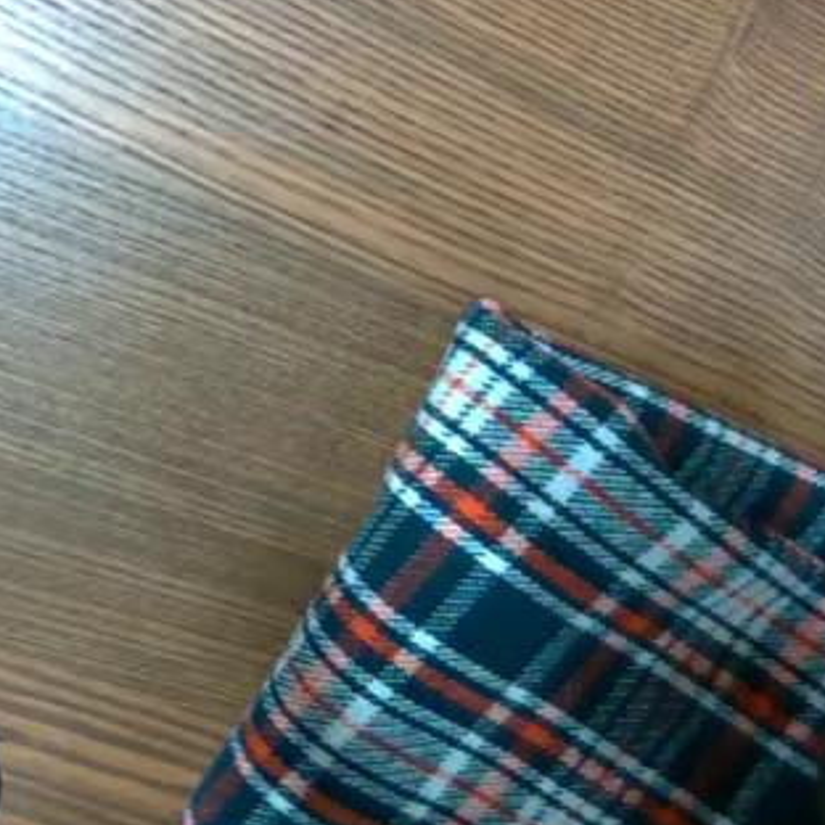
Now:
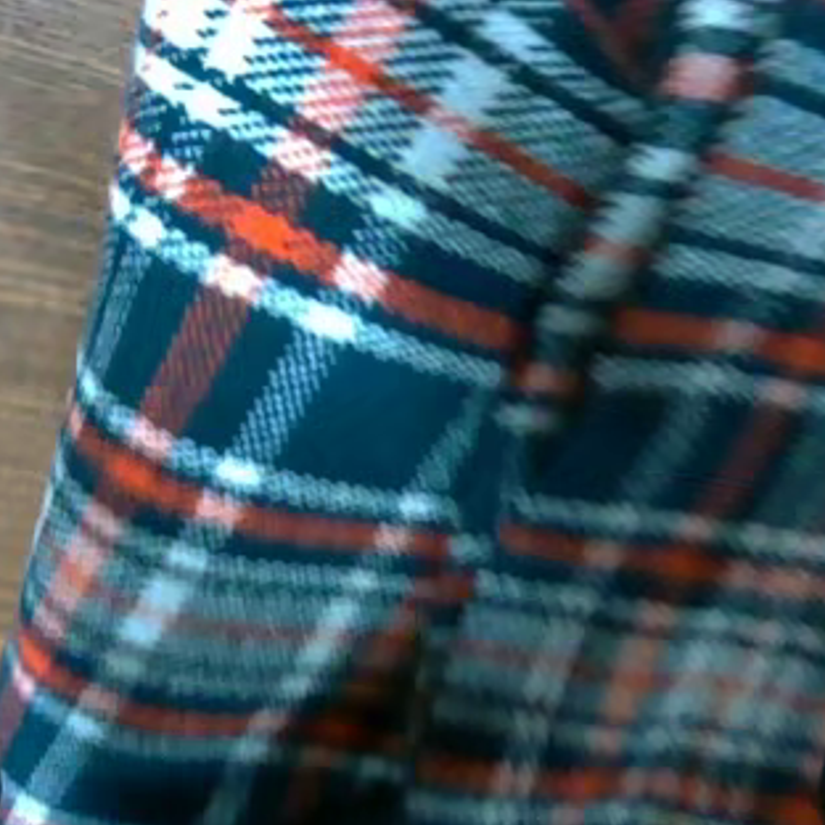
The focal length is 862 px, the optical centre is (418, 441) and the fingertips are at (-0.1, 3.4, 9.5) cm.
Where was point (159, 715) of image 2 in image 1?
[327, 806]
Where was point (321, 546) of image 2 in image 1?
[459, 702]
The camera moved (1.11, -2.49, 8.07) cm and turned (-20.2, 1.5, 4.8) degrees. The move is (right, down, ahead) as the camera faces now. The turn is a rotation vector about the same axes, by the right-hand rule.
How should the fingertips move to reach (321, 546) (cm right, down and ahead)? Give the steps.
Match in image 1: (459, 702)
Lens distortion: small
Corrected for the turn = (459, 702) rotated by (20.2, -1.5, -4.8) degrees = (443, 388)
Parallax in y = 388 - 546 = -158 px
Pixels from centre = 388 - 441 = -53 px
Depth = (focal length * move down - pixels from centre * move ahead) / parallax = (862 * (-2.49) - (-53) * 8.07) / (-158) = (-2146.38 - (-427.71)) / (-158) = -1718.67 / (-158) = 10.9 cm
Right of the camera = (x - centre x) * depth / focal length = (321 - 418) * 10.9 / 862 = -1.2 cm
Down from the camera = (y - centre y) * depth / focal length = (546 - 441) * 10.9 / 862 = 1.3 cm
From the fingertips = (right, down, depth) - fingertips = (-1.2, 1.3, 10.9) - (-0.1, 3.4, 9.5) = (-1.1, -2.1, 1.4) cm
Between the fingers? no
